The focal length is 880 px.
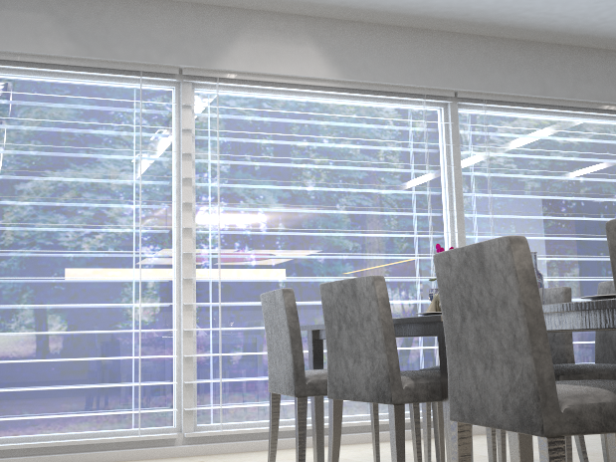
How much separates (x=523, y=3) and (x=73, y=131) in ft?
8.87

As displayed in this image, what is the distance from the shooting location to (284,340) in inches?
125

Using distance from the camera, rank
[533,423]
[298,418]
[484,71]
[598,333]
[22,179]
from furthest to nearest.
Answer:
1. [484,71]
2. [22,179]
3. [598,333]
4. [298,418]
5. [533,423]

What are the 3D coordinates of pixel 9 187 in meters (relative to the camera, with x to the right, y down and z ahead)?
(-1.58, -0.23, 4.66)

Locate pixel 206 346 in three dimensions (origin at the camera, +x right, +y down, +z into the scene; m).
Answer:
(-0.56, 0.64, 4.93)

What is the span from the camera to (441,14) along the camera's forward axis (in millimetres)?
5272

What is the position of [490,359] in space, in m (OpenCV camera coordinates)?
(0.38, 0.26, 1.82)

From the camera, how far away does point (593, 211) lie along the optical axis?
5.99 meters

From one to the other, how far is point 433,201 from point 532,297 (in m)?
3.91

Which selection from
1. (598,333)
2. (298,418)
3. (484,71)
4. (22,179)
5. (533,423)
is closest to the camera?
(533,423)

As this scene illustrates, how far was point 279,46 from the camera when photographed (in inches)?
202

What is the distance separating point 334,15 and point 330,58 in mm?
259

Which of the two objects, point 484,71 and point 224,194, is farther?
point 484,71

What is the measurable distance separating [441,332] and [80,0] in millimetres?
3118

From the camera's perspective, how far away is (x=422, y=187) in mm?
5544

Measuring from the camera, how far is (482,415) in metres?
1.87

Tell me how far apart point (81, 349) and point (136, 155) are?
3.61 feet

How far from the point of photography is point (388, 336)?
8.57ft

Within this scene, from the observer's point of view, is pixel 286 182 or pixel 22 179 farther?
pixel 286 182

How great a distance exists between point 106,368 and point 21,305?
567mm

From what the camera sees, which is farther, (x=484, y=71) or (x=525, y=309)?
(x=484, y=71)

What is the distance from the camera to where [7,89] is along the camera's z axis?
4.72 meters

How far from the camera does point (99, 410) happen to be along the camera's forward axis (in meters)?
4.69
